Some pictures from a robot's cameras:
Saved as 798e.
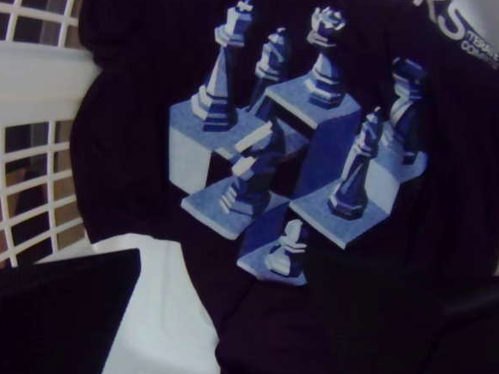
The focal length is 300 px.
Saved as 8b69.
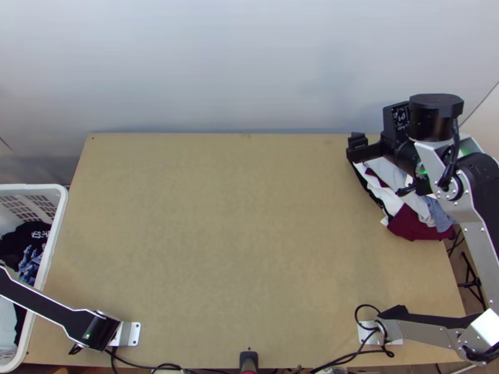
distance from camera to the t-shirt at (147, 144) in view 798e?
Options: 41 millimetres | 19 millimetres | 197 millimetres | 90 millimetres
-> 197 millimetres
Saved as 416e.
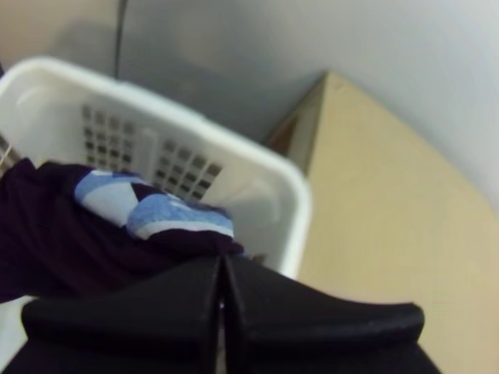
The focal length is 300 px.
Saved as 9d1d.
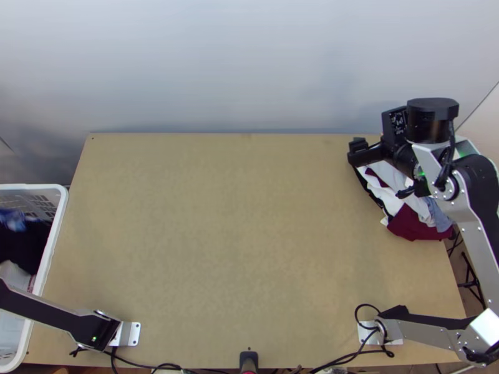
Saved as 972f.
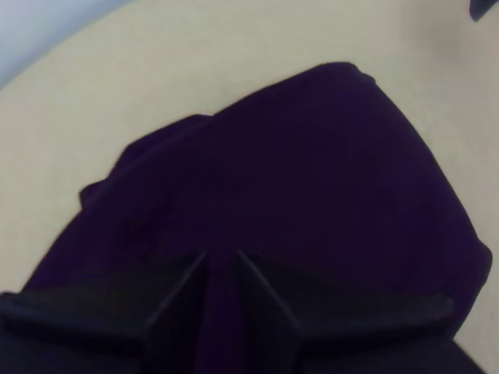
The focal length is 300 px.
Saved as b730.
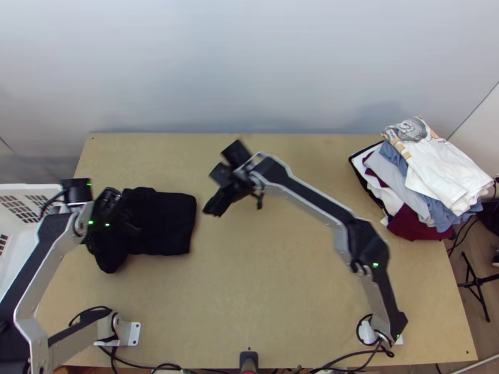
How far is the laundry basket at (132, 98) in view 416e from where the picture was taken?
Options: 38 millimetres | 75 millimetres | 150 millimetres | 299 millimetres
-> 299 millimetres
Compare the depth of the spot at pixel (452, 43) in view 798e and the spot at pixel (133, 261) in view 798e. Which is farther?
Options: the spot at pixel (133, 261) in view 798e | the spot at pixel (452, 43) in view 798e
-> the spot at pixel (452, 43) in view 798e
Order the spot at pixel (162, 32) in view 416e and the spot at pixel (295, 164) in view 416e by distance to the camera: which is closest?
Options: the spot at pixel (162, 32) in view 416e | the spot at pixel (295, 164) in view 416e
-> the spot at pixel (295, 164) in view 416e
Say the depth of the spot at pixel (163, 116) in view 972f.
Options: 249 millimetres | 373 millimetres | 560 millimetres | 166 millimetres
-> 249 millimetres
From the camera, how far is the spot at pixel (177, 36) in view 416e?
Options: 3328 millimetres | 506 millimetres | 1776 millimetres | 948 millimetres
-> 506 millimetres
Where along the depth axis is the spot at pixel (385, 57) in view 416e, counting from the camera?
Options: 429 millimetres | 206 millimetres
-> 429 millimetres
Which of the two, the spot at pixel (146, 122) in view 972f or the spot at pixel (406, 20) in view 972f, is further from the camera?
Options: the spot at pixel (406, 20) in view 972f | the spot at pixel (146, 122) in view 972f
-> the spot at pixel (406, 20) in view 972f
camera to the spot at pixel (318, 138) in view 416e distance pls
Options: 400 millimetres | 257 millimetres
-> 400 millimetres
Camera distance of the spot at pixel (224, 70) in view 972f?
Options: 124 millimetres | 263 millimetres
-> 263 millimetres
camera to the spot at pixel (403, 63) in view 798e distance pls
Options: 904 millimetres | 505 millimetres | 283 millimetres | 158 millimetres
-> 158 millimetres
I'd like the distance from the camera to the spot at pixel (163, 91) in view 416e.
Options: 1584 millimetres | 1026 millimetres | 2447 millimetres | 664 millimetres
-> 664 millimetres
